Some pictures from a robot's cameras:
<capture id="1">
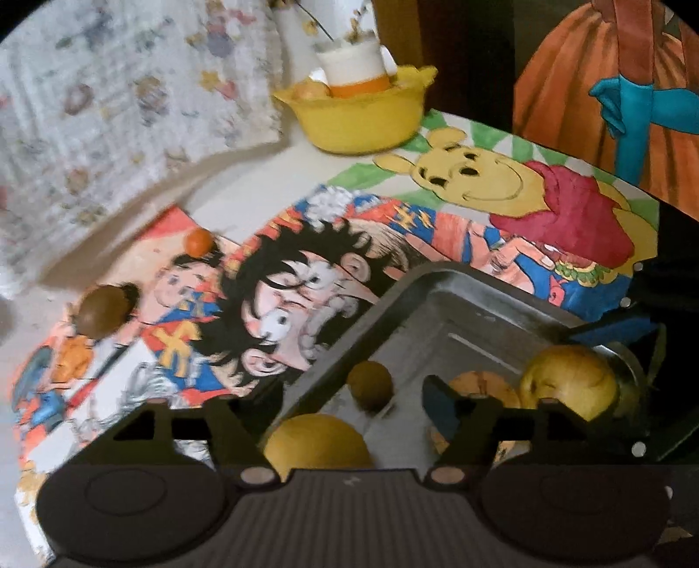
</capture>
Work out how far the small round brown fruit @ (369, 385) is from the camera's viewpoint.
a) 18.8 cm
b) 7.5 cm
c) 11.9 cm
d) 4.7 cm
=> a)
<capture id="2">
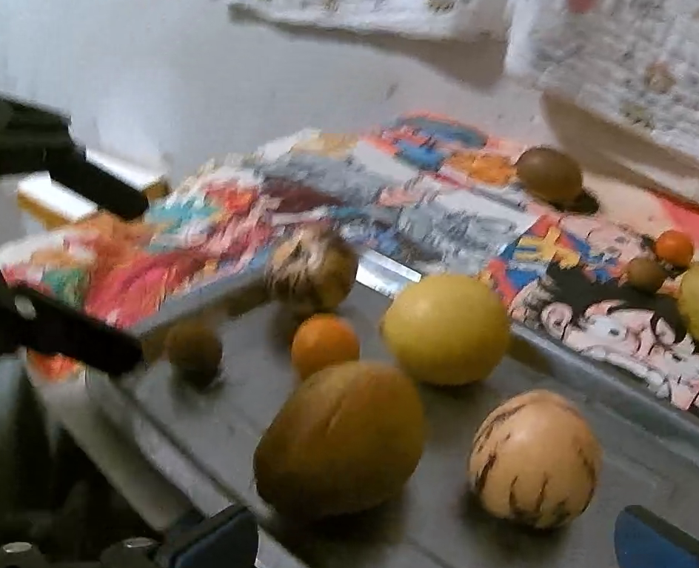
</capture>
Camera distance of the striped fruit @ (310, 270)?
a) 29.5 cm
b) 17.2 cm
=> a)
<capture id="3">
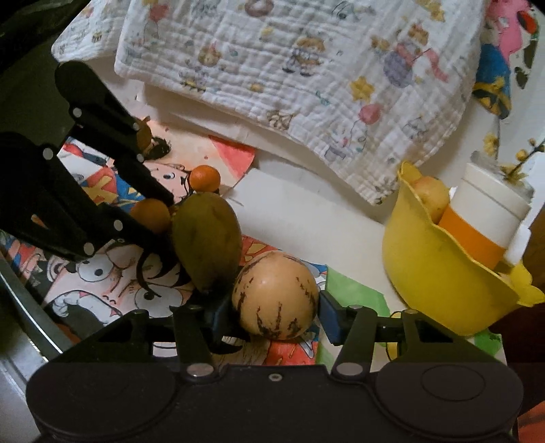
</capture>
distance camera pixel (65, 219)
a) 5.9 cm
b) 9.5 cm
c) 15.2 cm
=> b)
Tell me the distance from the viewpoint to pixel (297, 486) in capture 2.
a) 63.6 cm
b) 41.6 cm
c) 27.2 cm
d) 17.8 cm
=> d)
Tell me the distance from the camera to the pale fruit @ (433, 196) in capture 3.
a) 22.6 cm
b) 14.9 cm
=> a)
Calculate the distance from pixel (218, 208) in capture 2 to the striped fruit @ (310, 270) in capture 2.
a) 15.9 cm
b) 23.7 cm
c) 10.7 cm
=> a)
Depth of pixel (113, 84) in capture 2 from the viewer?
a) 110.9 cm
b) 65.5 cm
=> a)
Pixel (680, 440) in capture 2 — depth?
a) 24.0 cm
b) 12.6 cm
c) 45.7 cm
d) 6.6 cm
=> a)
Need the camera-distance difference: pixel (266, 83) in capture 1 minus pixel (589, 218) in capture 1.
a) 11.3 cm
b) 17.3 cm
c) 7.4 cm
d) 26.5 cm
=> c)
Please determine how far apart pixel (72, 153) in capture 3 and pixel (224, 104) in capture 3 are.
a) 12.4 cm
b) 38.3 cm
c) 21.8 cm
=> c)
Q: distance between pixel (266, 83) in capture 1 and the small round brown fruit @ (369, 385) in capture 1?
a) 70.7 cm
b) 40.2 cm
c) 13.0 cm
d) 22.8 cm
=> b)
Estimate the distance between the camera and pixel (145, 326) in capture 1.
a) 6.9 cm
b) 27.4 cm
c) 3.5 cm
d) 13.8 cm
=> b)
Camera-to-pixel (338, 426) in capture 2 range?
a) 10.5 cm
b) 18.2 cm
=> b)
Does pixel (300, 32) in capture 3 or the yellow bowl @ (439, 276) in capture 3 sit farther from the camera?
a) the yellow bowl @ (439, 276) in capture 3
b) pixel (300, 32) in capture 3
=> b)
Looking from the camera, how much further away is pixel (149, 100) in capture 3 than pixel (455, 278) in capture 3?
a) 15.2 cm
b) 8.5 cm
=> a)
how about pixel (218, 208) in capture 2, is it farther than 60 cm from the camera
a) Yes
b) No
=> b)
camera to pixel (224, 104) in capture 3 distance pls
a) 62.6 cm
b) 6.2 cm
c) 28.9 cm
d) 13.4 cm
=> c)
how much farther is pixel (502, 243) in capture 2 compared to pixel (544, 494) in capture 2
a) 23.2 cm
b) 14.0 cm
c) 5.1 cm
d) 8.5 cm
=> a)
